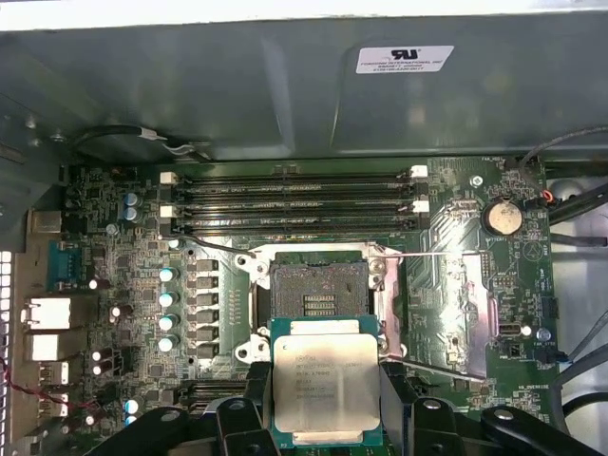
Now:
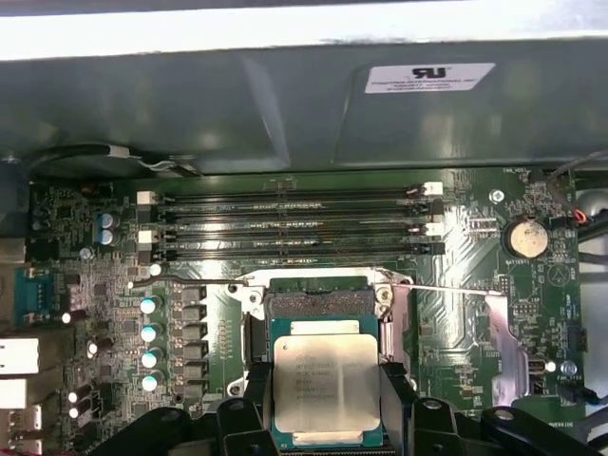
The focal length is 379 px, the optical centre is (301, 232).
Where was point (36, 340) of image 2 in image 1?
[68, 299]
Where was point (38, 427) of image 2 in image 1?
[65, 382]
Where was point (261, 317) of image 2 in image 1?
[267, 287]
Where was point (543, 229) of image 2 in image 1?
[518, 209]
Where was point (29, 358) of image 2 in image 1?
[62, 316]
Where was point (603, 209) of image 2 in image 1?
[572, 195]
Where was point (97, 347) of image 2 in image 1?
[120, 310]
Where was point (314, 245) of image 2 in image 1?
[315, 223]
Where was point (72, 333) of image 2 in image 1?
[96, 300]
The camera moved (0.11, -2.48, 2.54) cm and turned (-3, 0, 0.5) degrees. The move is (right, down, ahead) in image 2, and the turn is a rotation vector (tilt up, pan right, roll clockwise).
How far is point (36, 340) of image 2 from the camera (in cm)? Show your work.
In image 1: (68, 299)
Lens distortion: small
Without the rotation = (68, 299) rotated by (3, 0, -0.5) degrees = (70, 281)
Shift in y = 281 − 340 = -59 px
Pixels from centre = 281 − 232 = 49 px
Depth = (focal length × move down − pixels from centre × move ahead) / shift = (379 × (-2.48) − 49 × 2.54) / (-59) = (-939.92 − 124.46) / (-59) = -1064.38 / (-59) = 18.0 cm
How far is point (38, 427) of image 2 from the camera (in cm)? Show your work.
In image 1: (65, 382)
Lens distortion: small
Without the rotation = (65, 382) rotated by (3, 0, -0.5) degrees = (71, 361)
Shift in y = 361 − 427 = -66 px
Pixels from centre = 361 − 232 = 129 px
Depth = (focal length × move down − pixels from centre × move ahead) / shift = (379 × (-2.48) − 129 × 2.54) / (-66) = (-939.92 − 327.66) / (-66) = -1267.58 / (-66) = 19.2 cm
